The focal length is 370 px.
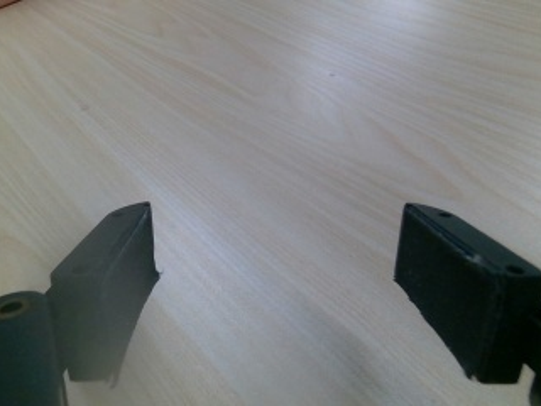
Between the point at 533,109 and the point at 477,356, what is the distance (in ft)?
0.633

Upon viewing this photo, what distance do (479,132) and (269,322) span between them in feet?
0.498

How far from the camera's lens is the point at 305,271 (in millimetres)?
155

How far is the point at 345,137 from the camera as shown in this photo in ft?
0.669

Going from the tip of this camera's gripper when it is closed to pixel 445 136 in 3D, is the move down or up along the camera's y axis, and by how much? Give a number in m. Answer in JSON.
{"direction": "up", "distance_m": 0.044}

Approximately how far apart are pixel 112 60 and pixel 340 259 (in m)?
0.220

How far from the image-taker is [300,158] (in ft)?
0.641

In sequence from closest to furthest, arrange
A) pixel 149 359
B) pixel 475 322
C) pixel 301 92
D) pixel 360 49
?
1. pixel 475 322
2. pixel 149 359
3. pixel 301 92
4. pixel 360 49

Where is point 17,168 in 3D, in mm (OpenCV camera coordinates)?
(-143, -20, 196)

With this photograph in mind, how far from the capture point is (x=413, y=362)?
13.3cm

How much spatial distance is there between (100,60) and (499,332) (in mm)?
287

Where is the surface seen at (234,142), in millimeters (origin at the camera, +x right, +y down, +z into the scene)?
(-21, -33, 204)

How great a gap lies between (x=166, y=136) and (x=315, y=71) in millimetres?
106

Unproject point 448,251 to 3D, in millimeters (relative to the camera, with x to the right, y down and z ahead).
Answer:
(38, 10, 81)

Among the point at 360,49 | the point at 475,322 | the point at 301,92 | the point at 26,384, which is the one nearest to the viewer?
the point at 26,384

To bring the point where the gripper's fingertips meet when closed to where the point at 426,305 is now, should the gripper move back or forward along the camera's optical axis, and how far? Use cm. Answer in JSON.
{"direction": "back", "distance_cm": 2.3}

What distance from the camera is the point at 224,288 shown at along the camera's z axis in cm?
15.1

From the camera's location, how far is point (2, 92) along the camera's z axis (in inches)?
9.58

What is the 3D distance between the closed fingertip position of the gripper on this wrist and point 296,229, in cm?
5.7

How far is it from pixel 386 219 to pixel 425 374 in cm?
6.6

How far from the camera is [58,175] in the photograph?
7.58 inches

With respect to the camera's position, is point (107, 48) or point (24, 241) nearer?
point (24, 241)

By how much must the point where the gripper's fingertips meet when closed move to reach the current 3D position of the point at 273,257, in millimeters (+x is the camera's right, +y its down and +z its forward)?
(1, 15, 47)

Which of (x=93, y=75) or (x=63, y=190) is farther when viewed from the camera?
(x=93, y=75)

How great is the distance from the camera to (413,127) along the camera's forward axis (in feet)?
0.681

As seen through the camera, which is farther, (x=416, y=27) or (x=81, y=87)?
(x=416, y=27)

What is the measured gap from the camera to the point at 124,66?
0.838 feet
